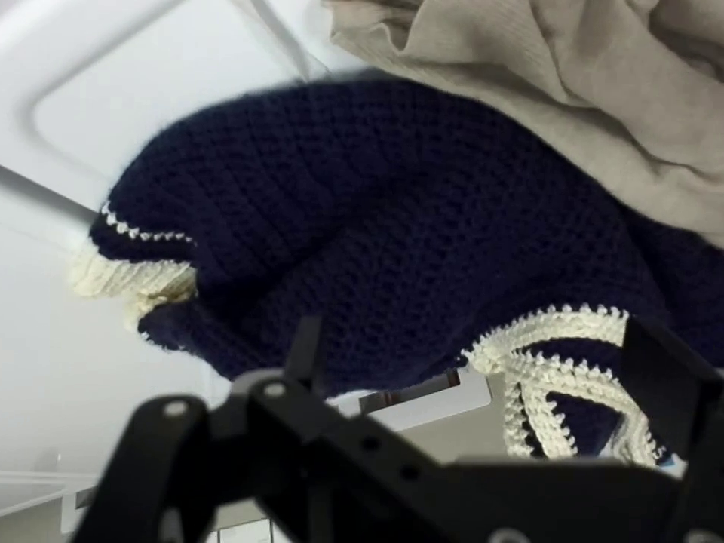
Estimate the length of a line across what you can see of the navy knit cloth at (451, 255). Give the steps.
True size ≈ 15.1 cm
Endpoints: (418, 382), (491, 109)
Apparent size = √((491 − 418)² + (382 − 109)²) = 283 px
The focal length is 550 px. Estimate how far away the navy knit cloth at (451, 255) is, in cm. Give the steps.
Depth = focal length × true size ÷ apparent size = 550 × 15.1 ÷ 283 = 29.3 cm
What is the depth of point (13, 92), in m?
0.264
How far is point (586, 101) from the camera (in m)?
0.258
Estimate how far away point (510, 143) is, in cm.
26.3
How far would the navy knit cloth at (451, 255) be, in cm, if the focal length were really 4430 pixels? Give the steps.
Depth = focal length × true size ÷ apparent size = 4430 × 15.1 ÷ 283 = 236.4 cm
